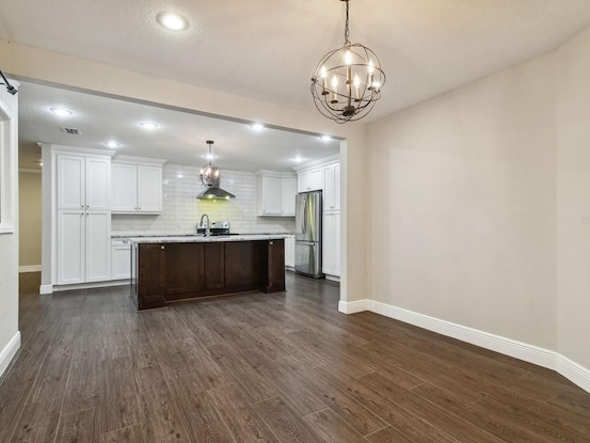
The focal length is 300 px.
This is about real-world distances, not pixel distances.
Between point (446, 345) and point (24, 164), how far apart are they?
830 cm

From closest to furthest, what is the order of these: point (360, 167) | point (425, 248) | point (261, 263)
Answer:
1. point (425, 248)
2. point (360, 167)
3. point (261, 263)

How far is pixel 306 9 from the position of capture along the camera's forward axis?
1894 millimetres

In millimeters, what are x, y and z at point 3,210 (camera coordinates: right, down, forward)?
(-2454, -91, 2405)

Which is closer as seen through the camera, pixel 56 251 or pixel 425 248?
pixel 425 248

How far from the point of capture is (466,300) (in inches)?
120

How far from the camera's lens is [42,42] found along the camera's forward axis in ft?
7.04

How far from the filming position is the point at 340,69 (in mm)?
2679

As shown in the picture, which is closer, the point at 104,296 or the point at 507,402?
the point at 507,402

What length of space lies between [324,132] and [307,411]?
9.72 ft

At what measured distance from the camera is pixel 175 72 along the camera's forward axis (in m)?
2.61

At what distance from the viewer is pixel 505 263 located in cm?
279

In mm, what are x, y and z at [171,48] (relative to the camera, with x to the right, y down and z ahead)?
(-957, -1332, 2265)

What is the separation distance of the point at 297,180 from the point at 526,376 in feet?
19.0

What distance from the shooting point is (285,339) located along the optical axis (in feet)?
9.88

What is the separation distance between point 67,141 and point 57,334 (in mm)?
3171

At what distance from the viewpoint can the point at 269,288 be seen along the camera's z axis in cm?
498

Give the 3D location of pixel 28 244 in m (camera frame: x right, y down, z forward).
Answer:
(-6.11, 0.53, 6.58)

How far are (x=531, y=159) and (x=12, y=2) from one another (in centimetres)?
391

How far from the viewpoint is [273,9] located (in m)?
1.89

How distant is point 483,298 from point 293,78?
2711mm

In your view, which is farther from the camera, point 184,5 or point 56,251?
point 56,251

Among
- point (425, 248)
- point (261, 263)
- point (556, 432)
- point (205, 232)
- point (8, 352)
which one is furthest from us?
point (205, 232)
